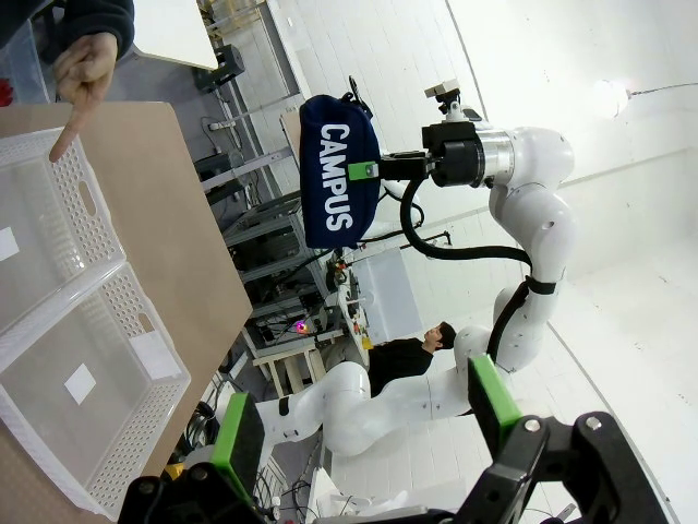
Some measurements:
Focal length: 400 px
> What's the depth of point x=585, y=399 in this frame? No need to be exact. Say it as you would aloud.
Two hundred thirty-nine centimetres
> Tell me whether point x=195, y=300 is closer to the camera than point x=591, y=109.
Yes
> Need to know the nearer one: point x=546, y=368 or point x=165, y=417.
Point x=165, y=417
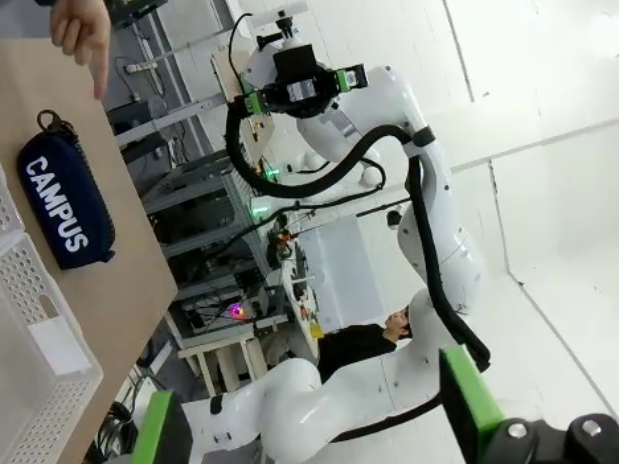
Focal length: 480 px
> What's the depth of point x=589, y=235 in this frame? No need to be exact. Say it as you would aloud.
Three hundred eighty-nine centimetres
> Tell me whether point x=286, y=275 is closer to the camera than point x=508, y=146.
Yes
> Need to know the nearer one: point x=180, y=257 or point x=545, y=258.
Point x=180, y=257
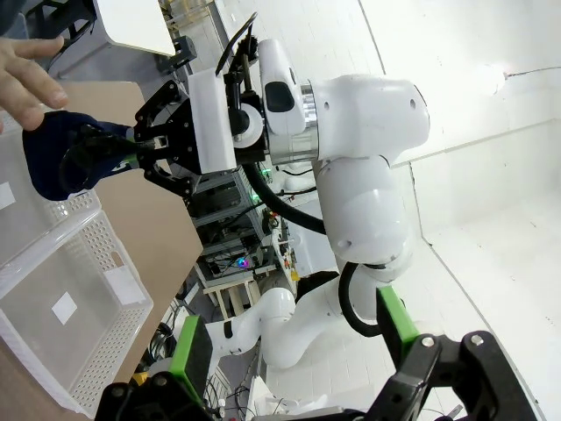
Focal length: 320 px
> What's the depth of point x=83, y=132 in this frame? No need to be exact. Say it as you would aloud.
Twenty-six centimetres
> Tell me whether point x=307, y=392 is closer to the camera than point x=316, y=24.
Yes
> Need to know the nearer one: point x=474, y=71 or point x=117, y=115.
Point x=117, y=115
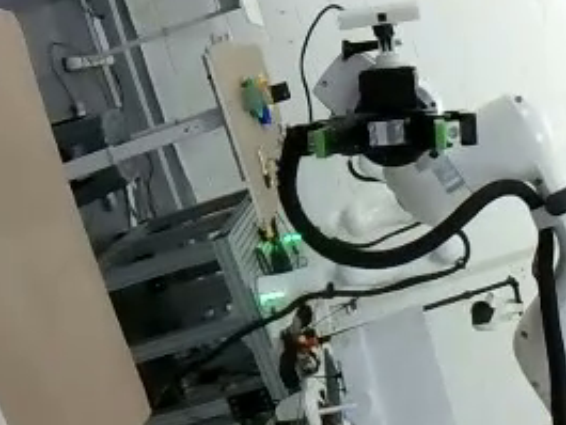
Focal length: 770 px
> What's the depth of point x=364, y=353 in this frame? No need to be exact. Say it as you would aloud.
Two hundred thirty-one centimetres
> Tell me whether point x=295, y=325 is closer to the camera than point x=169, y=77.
Yes
